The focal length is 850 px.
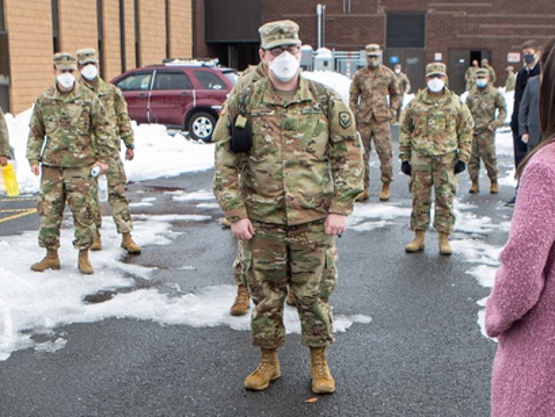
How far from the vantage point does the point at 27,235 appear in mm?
10324

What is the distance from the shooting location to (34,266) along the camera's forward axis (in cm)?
840

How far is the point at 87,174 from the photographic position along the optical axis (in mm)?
8558

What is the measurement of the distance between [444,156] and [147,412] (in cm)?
543

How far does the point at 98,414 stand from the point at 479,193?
33.7 feet

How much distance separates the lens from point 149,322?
22.2ft

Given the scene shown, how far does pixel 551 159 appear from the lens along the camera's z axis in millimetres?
2498

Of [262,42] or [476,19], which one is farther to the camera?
[476,19]

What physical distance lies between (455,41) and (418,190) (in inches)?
1299

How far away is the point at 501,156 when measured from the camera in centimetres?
1981

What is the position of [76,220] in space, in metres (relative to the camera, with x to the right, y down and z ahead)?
(-1.95, 0.13, 8.44)

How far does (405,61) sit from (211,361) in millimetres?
36646

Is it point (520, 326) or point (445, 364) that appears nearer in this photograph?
point (520, 326)

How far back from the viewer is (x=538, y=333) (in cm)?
256

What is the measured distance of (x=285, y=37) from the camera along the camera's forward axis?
5.15 metres

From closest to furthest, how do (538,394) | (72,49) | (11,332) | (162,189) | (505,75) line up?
1. (538,394)
2. (11,332)
3. (162,189)
4. (72,49)
5. (505,75)

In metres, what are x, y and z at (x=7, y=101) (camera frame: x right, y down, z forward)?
(-7.15, -2.79, 23.44)

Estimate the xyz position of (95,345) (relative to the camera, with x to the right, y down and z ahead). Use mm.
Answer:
(-1315, 1000, 6177)

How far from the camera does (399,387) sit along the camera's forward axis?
5258 millimetres

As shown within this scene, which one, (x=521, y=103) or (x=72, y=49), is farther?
(x=72, y=49)

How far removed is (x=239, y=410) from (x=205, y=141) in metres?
16.5

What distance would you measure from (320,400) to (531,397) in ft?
8.61

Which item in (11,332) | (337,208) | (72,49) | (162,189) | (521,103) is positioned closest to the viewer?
(337,208)
